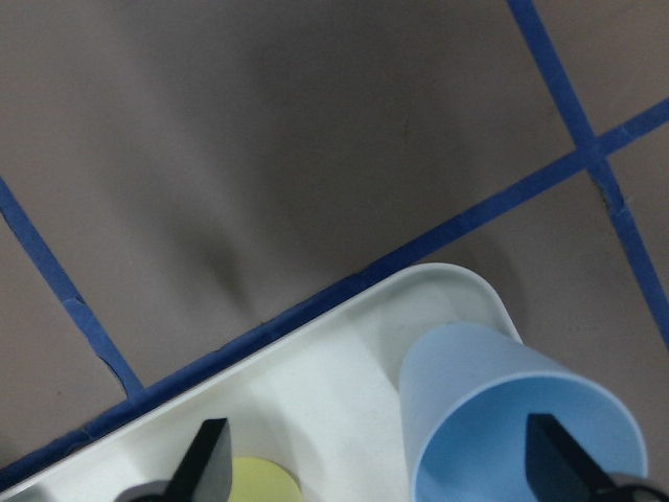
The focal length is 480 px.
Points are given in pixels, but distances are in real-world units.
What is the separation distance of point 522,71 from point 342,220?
4.10 inches

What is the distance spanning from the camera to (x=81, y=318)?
0.23 metres

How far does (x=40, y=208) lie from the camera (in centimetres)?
21.6

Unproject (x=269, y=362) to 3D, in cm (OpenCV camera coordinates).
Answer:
(-3.3, 5.2, 23.2)

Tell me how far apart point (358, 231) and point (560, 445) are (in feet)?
0.41

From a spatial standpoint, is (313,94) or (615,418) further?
(313,94)

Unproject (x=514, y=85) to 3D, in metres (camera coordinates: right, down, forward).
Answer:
(0.080, -0.075, 0.217)

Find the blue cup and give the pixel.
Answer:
(491, 409)

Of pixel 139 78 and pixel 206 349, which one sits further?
pixel 206 349

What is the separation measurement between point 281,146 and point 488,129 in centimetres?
9.4

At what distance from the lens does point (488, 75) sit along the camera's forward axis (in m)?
0.22

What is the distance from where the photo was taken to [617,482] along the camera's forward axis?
0.12m

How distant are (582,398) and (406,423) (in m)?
0.07

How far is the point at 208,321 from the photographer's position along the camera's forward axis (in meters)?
0.23

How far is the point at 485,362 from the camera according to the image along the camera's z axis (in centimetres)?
17.4

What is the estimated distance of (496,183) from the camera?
8.84 inches

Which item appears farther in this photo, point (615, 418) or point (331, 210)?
point (331, 210)

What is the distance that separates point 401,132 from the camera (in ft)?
0.72

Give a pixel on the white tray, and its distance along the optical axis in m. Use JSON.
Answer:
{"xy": [345, 357], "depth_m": 0.232}
